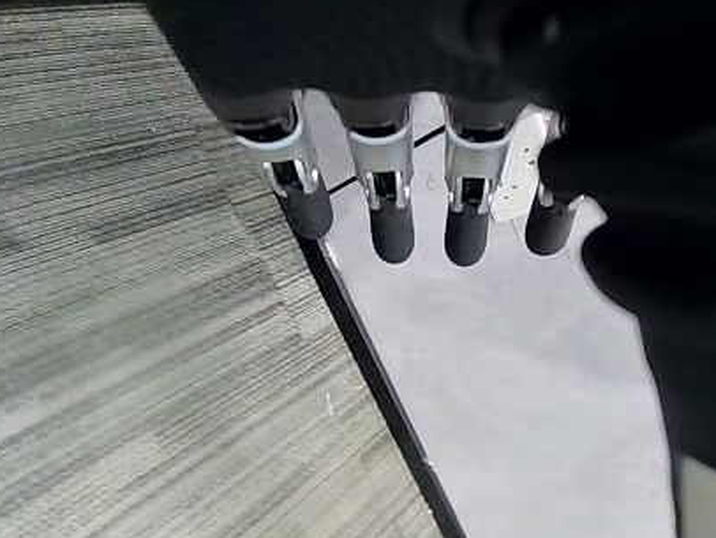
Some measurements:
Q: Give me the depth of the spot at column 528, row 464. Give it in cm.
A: 66.4
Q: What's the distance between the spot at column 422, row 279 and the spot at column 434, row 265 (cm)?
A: 3.1
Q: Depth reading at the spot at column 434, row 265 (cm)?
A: 66.3
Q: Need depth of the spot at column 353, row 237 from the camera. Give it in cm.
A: 74.5
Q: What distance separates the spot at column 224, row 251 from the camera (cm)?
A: 73.5
